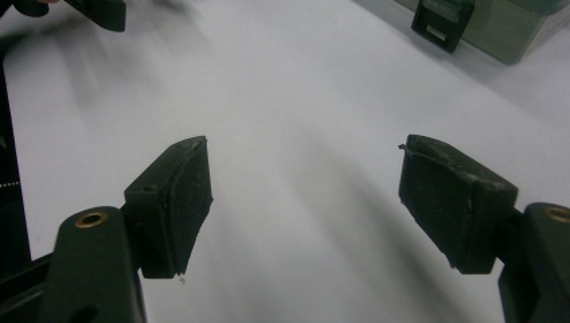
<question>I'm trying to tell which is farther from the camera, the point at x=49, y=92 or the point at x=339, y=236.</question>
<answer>The point at x=49, y=92.</answer>
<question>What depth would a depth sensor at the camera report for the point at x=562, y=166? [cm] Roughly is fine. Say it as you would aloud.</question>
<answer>Twelve centimetres.</answer>
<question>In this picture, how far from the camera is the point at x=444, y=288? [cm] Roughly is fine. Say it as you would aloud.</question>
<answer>Eleven centimetres.</answer>
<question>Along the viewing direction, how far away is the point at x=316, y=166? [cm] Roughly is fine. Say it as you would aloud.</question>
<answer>Fifteen centimetres.</answer>
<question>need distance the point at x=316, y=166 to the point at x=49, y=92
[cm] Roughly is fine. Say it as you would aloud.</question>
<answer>Twenty-four centimetres.</answer>
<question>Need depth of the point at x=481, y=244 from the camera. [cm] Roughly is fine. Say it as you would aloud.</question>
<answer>Seven centimetres.</answer>
